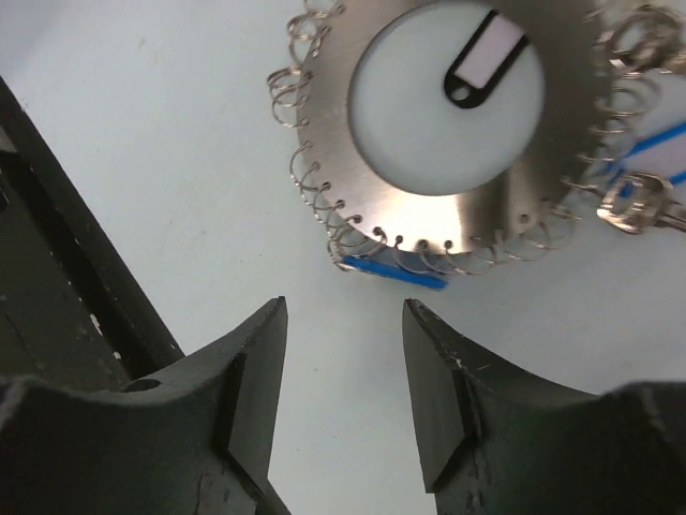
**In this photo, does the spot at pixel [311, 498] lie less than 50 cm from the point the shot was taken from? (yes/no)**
yes

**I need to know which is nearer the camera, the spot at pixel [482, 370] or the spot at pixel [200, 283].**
the spot at pixel [482, 370]

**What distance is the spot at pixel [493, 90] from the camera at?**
~18.7 cm

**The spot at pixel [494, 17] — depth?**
~18.5 cm

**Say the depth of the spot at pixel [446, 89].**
~19.1 cm

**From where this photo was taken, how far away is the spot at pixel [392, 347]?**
~20.9 cm

